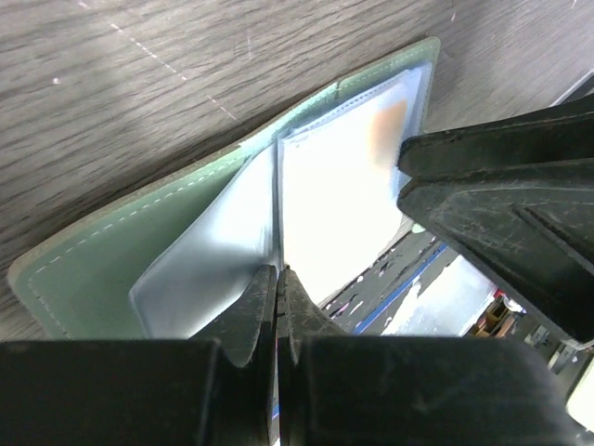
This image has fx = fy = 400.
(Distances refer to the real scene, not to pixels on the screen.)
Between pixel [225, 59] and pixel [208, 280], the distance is 6.5 centimetres.
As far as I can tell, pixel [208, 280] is 12.5 centimetres from the camera.
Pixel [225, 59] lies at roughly 9.4 centimetres from the camera.
